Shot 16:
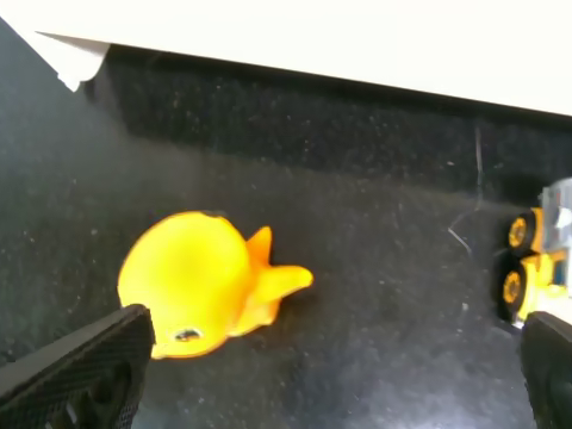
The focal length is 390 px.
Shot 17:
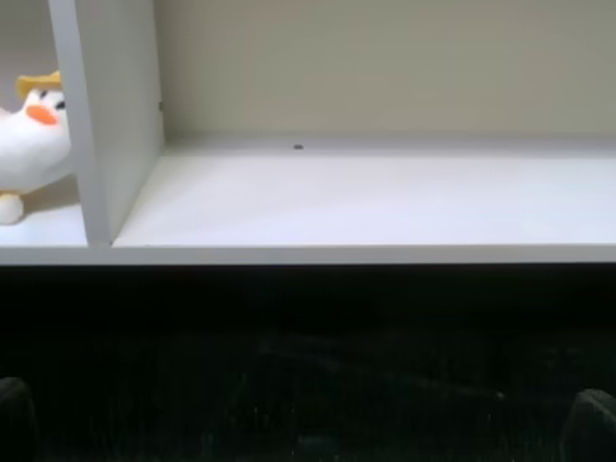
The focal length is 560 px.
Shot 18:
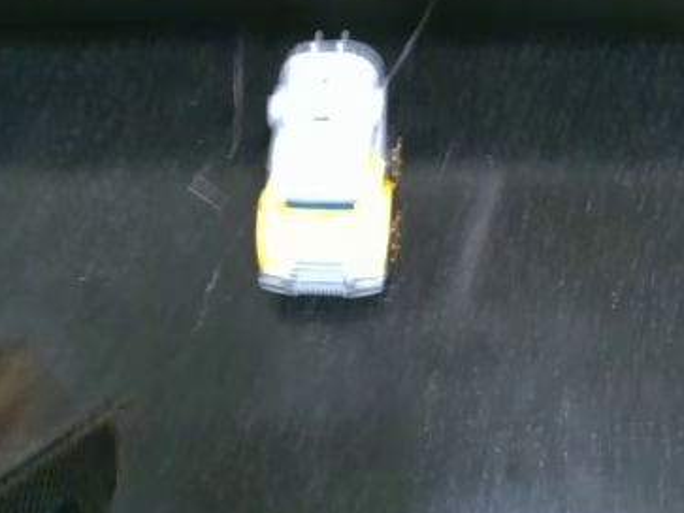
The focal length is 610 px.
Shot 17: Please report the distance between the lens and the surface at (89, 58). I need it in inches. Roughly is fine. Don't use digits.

Eleven inches.

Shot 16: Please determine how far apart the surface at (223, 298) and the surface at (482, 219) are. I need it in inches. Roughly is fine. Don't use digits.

Nine inches.

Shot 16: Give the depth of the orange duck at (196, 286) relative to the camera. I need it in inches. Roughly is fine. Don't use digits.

Seven inches.

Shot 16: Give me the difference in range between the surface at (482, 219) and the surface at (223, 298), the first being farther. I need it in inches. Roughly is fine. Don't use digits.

Five inches.

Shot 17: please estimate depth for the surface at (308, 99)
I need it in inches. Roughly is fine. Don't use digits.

Eighteen inches.

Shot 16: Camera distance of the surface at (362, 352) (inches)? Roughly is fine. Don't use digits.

Eleven inches.

